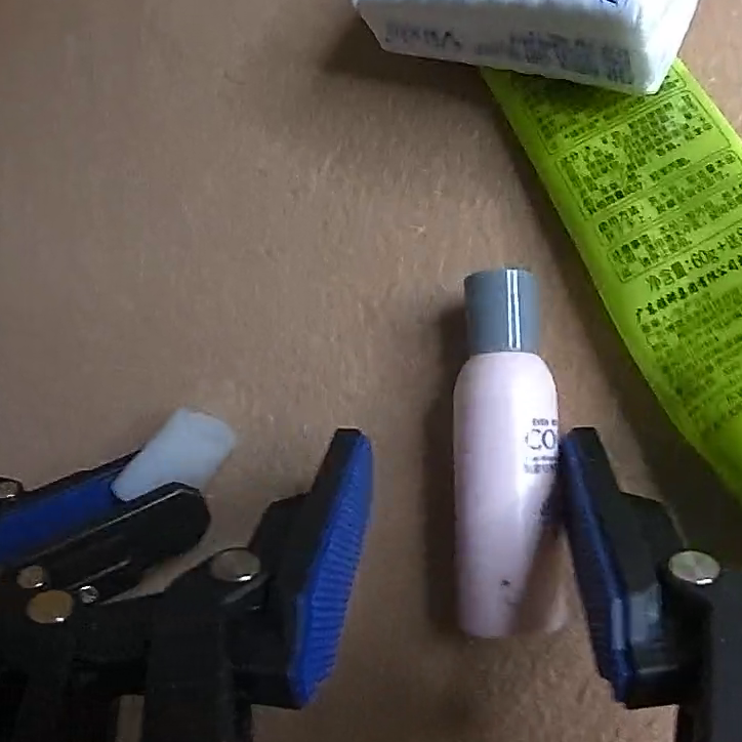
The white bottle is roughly 0.8 in across.
